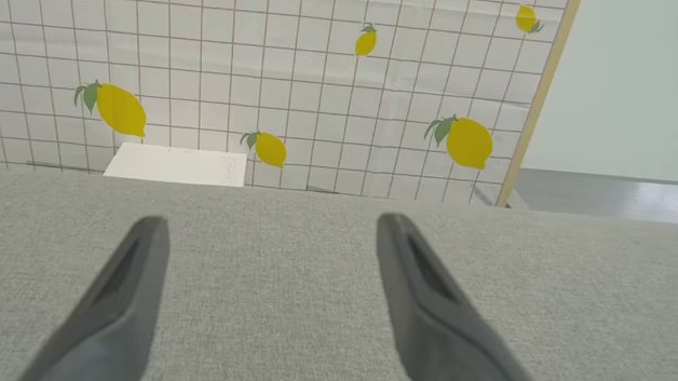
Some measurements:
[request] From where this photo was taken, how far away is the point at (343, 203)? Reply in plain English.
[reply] The depth is 15.8 inches.
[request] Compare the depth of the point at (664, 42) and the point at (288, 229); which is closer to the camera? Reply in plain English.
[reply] The point at (288, 229), it seems.
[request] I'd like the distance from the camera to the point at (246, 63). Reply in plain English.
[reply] It's 32.5 inches away.
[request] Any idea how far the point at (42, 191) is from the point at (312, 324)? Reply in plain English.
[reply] 8.9 inches
